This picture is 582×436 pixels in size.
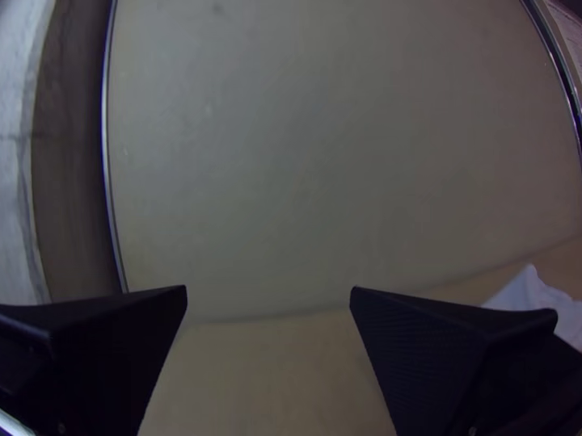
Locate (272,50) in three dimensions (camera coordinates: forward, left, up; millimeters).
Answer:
(560, 37, 387)

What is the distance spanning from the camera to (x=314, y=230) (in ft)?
1.90

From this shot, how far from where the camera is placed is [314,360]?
371 mm

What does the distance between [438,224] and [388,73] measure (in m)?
0.37

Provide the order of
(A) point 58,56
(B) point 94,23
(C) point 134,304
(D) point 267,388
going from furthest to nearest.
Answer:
1. (B) point 94,23
2. (A) point 58,56
3. (D) point 267,388
4. (C) point 134,304

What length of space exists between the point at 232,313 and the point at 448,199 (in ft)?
1.82

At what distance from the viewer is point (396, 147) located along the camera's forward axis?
0.57m

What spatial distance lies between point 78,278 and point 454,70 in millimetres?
1034

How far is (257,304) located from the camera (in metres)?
0.59

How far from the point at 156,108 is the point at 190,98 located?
0.09 m

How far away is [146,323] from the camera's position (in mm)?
69

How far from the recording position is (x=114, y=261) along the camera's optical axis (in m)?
0.59

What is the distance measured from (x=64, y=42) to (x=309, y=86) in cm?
62.3

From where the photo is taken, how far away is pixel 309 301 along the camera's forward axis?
0.59 metres

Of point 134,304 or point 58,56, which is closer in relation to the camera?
point 134,304

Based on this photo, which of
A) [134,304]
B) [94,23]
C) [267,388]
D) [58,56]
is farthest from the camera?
[94,23]

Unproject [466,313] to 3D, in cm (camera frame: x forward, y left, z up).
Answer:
(5.6, -4.4, -2.3)

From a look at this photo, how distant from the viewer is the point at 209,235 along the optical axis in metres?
0.58

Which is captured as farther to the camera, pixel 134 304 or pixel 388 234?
pixel 388 234

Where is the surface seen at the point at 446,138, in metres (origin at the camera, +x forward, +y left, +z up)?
(0.569, -0.371, 0.187)

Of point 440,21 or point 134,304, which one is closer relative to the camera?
point 134,304

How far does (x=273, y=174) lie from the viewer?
1.883ft

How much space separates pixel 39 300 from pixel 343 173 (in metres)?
0.68
